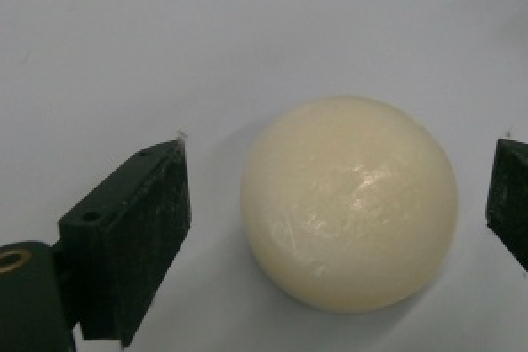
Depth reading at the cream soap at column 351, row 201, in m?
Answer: 0.106 m from the camera.
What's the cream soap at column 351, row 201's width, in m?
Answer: Somewhere near 0.067 m.
